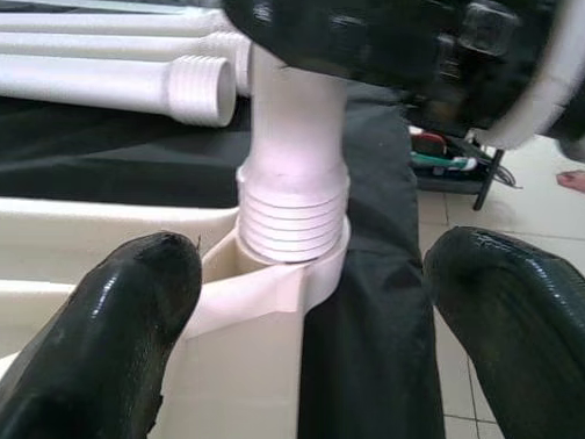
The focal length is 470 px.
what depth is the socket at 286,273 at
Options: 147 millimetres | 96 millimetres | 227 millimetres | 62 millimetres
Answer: 227 millimetres
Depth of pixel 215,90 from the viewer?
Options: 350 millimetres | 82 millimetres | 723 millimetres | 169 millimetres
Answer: 350 millimetres
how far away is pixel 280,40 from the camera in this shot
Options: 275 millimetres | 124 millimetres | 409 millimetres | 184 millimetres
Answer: 124 millimetres
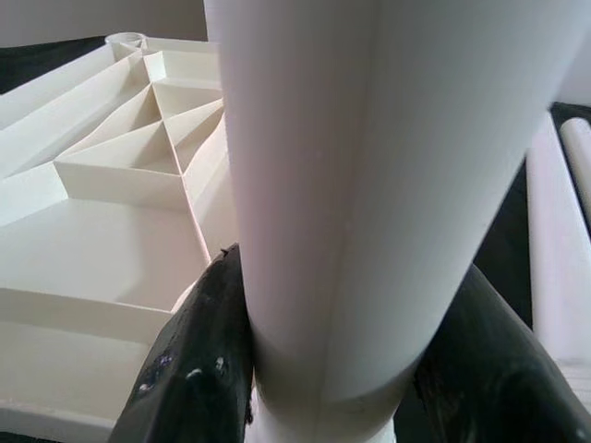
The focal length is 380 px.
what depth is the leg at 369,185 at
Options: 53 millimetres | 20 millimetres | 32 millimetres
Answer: 53 millimetres
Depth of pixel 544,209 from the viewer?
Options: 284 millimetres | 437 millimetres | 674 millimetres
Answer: 284 millimetres
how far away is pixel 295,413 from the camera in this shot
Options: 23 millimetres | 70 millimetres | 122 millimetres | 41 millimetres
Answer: 70 millimetres
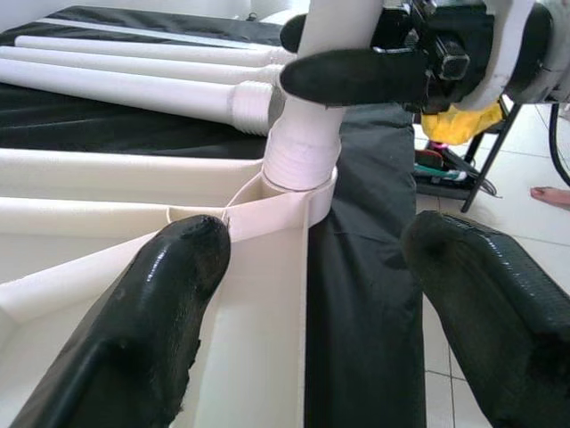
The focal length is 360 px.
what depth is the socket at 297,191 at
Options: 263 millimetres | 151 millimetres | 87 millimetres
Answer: 263 millimetres
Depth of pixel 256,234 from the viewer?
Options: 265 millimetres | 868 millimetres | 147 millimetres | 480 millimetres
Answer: 265 millimetres
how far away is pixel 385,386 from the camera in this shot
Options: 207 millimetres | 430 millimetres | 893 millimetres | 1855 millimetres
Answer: 207 millimetres
